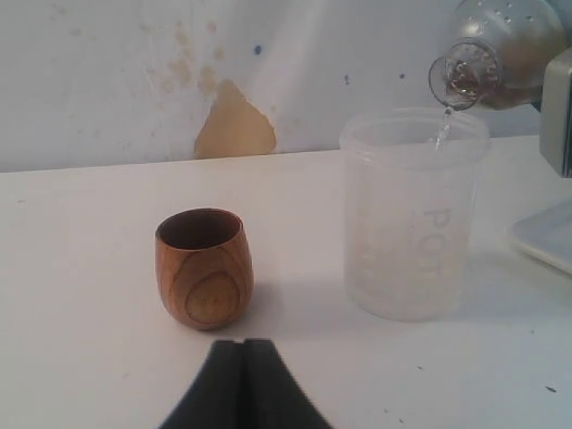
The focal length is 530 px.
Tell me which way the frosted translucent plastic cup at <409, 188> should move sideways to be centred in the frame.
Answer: left
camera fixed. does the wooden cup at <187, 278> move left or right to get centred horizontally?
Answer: right
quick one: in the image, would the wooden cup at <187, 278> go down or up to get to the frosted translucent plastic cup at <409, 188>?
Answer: up
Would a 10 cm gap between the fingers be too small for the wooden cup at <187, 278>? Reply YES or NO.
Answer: NO
